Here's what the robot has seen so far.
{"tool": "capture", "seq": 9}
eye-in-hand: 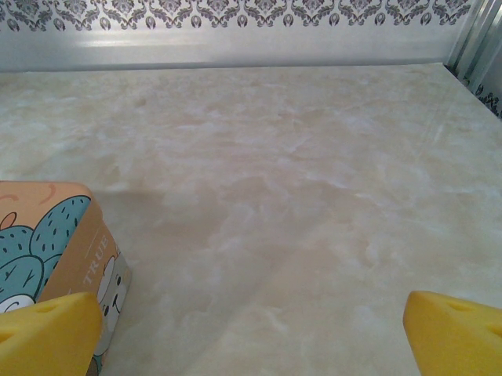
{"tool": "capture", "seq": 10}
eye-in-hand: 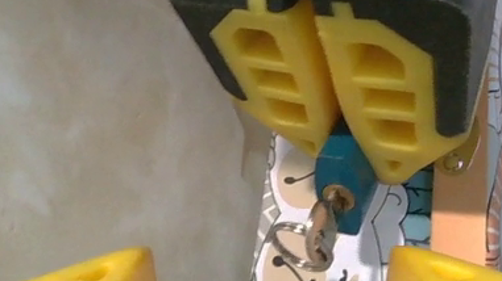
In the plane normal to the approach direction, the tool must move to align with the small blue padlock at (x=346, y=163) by 1.7 cm to the right and 0.5 cm up.
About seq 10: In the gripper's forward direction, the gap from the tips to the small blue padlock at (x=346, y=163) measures 2.7 cm.
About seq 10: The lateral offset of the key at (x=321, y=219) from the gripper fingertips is 1.1 cm to the right.
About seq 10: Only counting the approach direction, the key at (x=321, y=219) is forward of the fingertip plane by 2.3 cm.
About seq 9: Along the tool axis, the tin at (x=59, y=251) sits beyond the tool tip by 2.9 cm.
